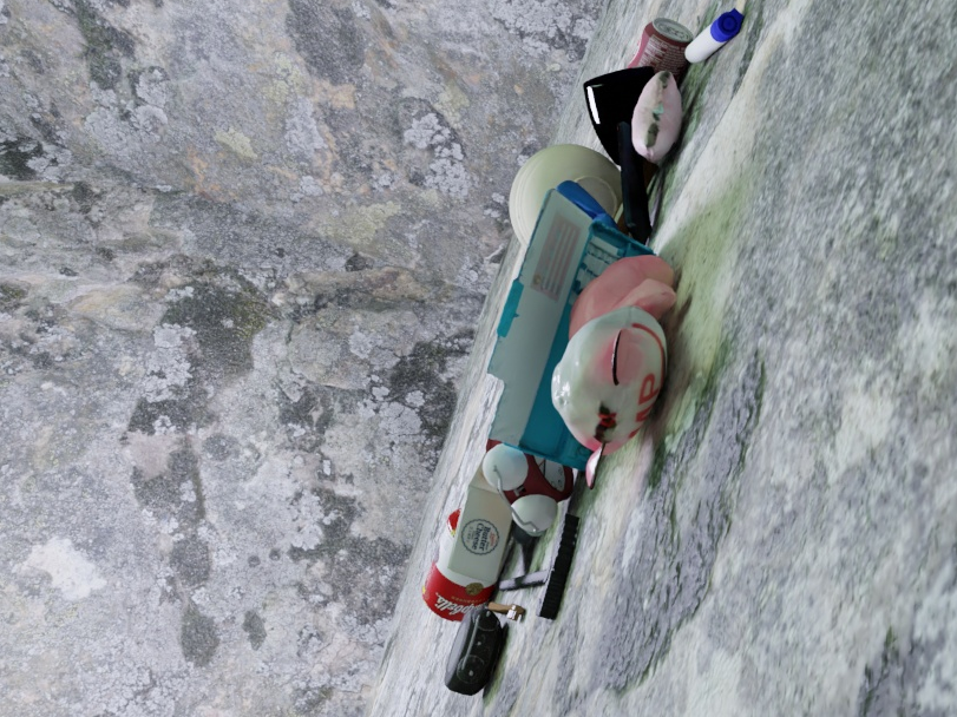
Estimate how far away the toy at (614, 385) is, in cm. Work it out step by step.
Opposite edges: (655, 255), (588, 486)
Physical size ≈ 19.7 cm
Apparent size = √((655 − 588)² + (486 − 255)²) = 241 px
Focal length ≈ 1080 px
Distance from the camera = focal length × physical size / apparent size = 1080 × 19.7 / 241 = 88.3 cm
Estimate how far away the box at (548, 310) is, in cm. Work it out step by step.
Opposite edges: (579, 185), (497, 440)
Physical size ≈ 24.7 cm
Apparent size = √((579 − 497)² + (440 − 185)²) = 268 px
Distance from the camera = focal length × physical size / apparent size = 1080 × 24.7 / 268 = 99.5 cm
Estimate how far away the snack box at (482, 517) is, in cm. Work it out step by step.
Opposite edges: (480, 464), (453, 580)
Physical size ≈ 13.9 cm
Apparent size = √((480 − 453)² + (580 − 464)²) = 119 px
Distance from the camera = focal length × physical size / apparent size = 1080 × 13.9 / 119 = 126.2 cm
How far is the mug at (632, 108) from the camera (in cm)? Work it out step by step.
Opposite edges: (586, 108), (683, 108)
Physical size ≈ 11.1 cm
Apparent size = 683 − 586 = 97 px
Distance from the camera = focal length × physical size / apparent size = 1080 × 11.1 / 97 = 123.6 cm
